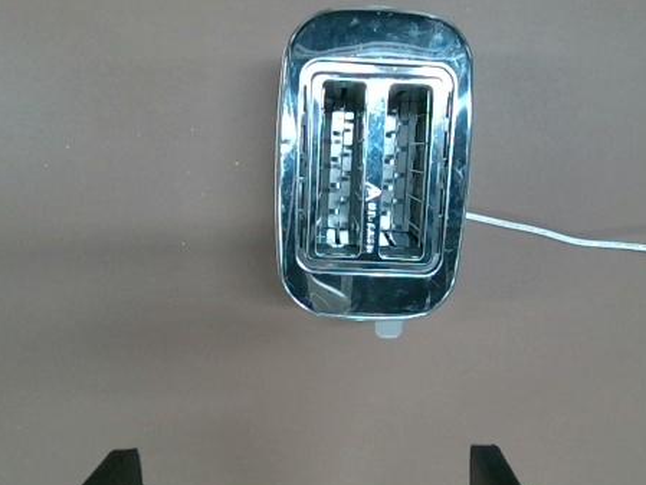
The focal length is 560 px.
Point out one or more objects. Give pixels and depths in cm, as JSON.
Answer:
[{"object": "toaster", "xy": [376, 180], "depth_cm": 44.7}]

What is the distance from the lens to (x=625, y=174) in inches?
24.23

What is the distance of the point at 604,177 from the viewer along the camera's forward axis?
0.617 meters

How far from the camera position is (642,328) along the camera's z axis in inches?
25.30

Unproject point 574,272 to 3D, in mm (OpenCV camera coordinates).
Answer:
(293, 35, 634)

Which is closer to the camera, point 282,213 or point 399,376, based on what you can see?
point 282,213

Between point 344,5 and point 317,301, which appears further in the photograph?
point 344,5

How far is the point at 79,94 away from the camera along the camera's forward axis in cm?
61.4

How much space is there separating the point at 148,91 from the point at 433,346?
0.431m

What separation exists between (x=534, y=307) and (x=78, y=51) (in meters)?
0.583

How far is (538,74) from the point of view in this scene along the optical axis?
1.972 ft

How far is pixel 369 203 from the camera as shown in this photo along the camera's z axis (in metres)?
0.449

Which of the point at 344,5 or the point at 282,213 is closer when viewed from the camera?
the point at 282,213

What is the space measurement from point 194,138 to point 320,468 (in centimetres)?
42.0

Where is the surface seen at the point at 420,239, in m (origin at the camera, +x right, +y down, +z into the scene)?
(0.083, -0.002, 0.472)

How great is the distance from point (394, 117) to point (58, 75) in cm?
36.8

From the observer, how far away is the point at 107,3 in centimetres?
60.1

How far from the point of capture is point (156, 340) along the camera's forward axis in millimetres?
658
